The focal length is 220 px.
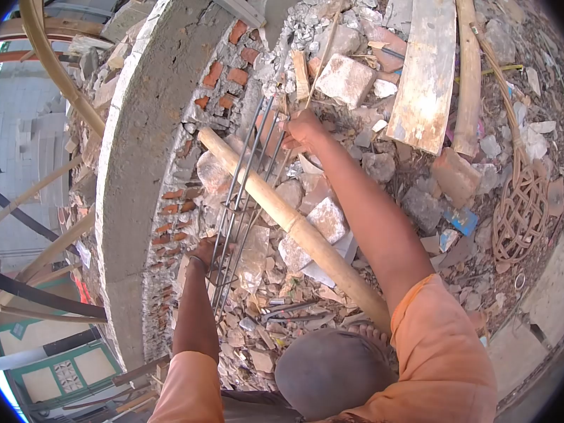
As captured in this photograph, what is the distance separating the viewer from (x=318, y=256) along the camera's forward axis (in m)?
0.379

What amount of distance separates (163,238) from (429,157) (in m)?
0.800

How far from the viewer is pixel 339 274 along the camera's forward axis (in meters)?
0.362

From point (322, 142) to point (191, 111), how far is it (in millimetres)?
329

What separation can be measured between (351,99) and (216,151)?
0.325 m

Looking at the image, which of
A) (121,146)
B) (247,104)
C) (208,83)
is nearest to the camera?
(121,146)

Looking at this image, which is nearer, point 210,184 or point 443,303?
point 443,303

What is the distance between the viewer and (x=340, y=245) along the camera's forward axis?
1.374 ft

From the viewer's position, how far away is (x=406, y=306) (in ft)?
0.639

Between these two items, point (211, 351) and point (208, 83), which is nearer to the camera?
point (211, 351)

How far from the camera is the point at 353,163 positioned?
1.093 feet

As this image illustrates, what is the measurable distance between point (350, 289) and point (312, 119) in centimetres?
32.4

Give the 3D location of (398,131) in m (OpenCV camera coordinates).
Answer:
(0.231, -0.158, 0.364)

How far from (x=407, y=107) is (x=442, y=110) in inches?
3.01

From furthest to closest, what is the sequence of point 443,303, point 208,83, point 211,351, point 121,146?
point 208,83 > point 121,146 > point 211,351 > point 443,303

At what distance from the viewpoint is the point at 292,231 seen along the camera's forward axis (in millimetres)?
399

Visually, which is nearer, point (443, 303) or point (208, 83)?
point (443, 303)

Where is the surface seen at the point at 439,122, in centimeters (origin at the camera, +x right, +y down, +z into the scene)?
(29.7, -16.4, 30.1)

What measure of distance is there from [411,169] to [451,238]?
192mm

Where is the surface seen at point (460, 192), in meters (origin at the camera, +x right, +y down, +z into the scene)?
(0.355, -0.036, 0.321)

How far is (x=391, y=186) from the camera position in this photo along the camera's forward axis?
0.434 m

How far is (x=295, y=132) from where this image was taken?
400 millimetres

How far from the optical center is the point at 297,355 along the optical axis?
226mm
